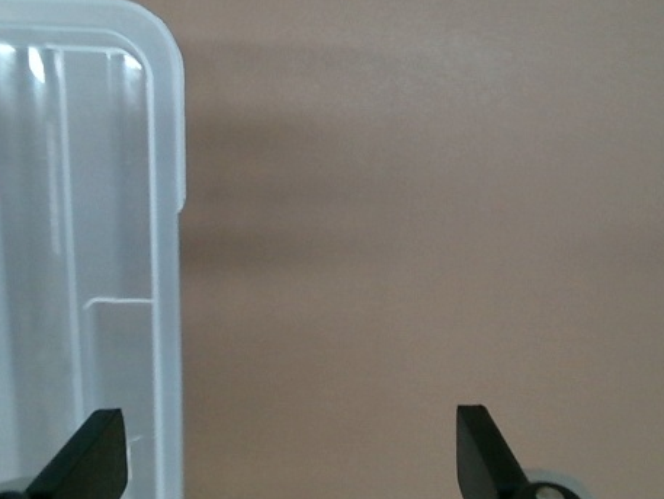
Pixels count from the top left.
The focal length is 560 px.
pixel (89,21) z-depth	250 mm.
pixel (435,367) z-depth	504 mm.
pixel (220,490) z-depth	531 mm.
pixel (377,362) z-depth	502 mm.
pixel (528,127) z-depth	450 mm.
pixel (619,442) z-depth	529 mm.
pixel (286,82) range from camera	437 mm.
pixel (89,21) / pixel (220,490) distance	431 mm.
